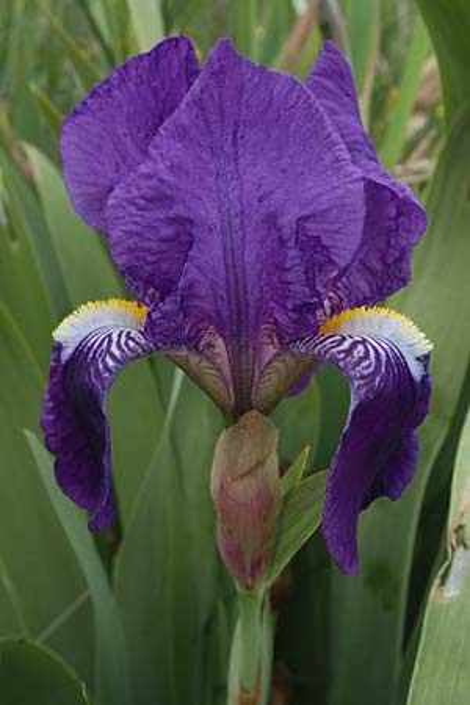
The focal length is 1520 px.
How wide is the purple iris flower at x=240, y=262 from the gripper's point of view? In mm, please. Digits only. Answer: 87
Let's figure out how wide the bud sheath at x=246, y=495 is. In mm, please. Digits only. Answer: 16
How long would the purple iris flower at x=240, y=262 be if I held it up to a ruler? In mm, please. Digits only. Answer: 129
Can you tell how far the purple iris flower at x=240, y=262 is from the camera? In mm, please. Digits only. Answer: 354
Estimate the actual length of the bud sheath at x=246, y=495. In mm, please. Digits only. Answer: 41
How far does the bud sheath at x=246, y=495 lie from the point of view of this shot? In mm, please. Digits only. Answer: 359
